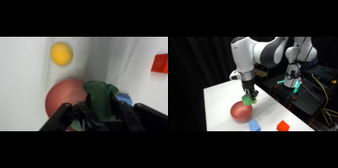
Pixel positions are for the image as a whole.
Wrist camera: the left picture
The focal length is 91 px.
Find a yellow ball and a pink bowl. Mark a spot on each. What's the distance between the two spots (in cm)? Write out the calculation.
Yellow ball: pixel (61, 53), depth ≈ 24.5 cm
Pink bowl: pixel (64, 98), depth ≈ 33.2 cm
Difference across the image ≈ 13.5 cm
Depth difference = 33.2 − 24.5 = 8.7 cm
Total distance = √(difference across the image² + depth difference²) = √(13.5² + 8.7²) = 16.1 cm
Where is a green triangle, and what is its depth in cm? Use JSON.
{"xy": [99, 98], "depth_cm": 14.5}
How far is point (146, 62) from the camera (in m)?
0.31
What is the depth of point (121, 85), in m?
0.33
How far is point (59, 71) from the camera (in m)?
0.32
